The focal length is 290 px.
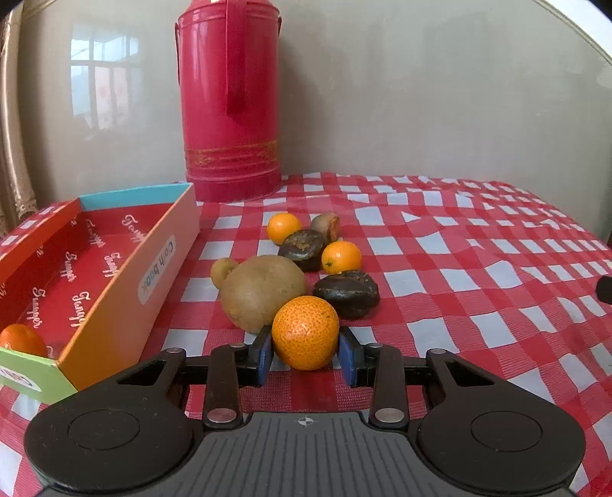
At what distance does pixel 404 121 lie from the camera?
1.565 feet

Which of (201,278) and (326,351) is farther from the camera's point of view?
(201,278)

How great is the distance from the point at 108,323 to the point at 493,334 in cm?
25.2

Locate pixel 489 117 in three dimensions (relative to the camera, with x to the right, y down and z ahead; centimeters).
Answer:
(39.9, -31.9, 46.6)

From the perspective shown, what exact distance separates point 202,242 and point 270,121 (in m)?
0.201

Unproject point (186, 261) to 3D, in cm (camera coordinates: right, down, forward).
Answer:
(-11.4, -0.3, 25.8)

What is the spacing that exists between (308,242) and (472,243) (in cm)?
20.0

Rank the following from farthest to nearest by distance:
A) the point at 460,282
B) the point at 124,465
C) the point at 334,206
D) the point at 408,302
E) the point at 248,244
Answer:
the point at 334,206 > the point at 248,244 > the point at 460,282 > the point at 408,302 > the point at 124,465

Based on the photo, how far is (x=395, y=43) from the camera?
39.2 centimetres

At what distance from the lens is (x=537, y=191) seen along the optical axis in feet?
1.831

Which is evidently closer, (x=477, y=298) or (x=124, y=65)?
(x=477, y=298)

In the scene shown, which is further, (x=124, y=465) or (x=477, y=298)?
(x=477, y=298)

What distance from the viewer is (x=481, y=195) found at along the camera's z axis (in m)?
0.451

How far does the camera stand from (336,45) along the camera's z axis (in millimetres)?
396

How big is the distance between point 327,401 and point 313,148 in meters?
0.458

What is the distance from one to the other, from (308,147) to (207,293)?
37.5cm

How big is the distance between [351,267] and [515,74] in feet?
2.116

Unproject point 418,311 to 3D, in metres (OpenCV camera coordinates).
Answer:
(0.085, 0.036, 0.201)

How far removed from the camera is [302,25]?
1.219 ft

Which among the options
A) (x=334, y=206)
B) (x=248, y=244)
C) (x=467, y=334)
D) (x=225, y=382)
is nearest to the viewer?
(x=225, y=382)

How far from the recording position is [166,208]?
288mm

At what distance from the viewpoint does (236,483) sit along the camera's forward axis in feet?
0.130

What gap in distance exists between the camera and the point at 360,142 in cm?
49.6
